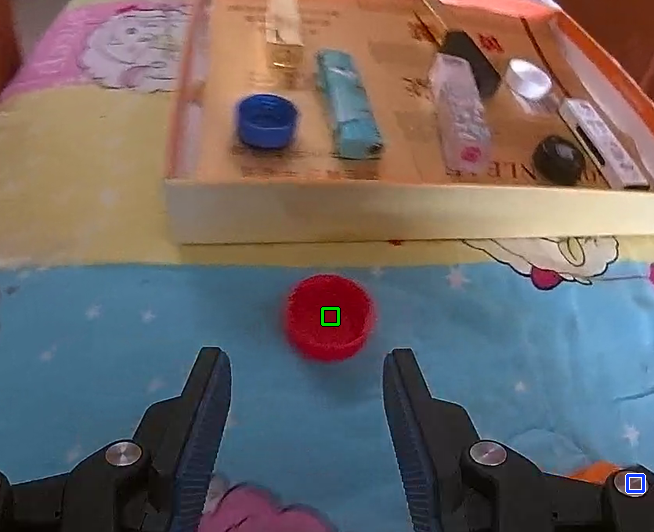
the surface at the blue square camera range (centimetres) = 6.7
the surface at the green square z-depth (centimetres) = 16.7
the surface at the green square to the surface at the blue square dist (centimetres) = 11.6
